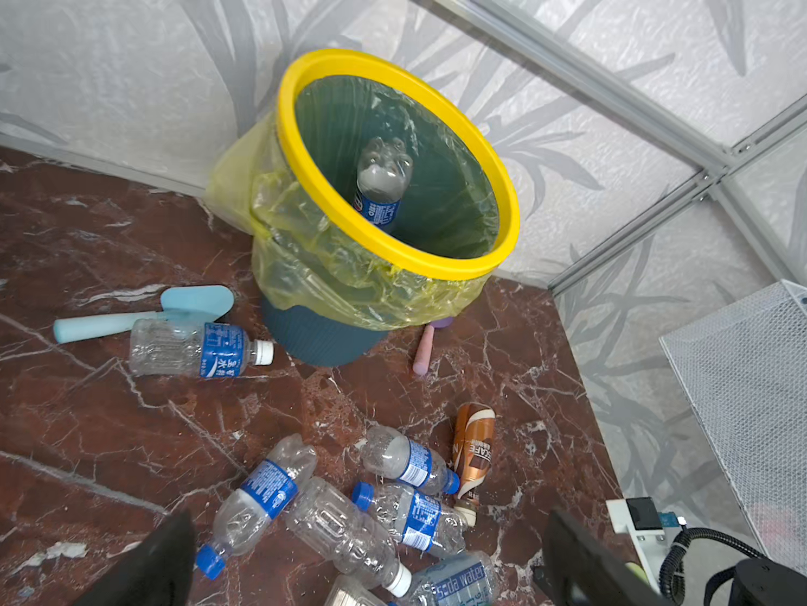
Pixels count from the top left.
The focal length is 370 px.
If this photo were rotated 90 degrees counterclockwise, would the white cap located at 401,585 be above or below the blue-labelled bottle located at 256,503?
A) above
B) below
A
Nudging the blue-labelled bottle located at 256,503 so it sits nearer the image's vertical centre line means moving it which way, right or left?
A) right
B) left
A
